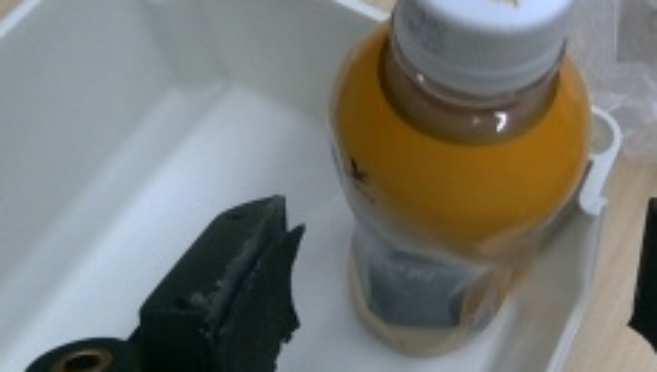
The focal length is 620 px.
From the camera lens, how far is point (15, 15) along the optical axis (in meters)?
0.22

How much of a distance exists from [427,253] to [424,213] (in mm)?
18

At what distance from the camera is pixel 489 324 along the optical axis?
23.2cm

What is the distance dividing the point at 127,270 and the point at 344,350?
9.4 cm

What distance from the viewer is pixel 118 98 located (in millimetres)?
270

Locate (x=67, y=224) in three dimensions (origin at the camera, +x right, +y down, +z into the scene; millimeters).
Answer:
(-106, 16, 270)

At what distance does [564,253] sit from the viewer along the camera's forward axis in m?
0.19

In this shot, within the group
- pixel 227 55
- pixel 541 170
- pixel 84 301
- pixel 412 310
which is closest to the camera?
pixel 541 170

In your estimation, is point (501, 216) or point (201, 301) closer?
point (201, 301)

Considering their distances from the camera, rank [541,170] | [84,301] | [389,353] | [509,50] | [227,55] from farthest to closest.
1. [227,55]
2. [84,301]
3. [389,353]
4. [541,170]
5. [509,50]

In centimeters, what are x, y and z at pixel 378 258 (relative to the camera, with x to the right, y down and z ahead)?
(1.4, 2.0, 16.9)

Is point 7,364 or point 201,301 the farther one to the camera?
point 7,364

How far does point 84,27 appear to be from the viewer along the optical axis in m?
0.24

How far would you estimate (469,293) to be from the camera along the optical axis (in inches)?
7.00

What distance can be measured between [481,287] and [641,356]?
0.10 meters

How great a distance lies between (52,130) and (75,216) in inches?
1.57

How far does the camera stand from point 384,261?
0.17m

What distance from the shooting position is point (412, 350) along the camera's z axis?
0.23 m

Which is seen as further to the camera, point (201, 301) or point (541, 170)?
point (541, 170)

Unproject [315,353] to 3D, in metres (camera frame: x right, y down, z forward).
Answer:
(-0.004, 0.064, 0.239)

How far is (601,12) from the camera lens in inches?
8.93

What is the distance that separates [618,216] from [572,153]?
0.15 m

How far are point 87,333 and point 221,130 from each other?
0.328 feet
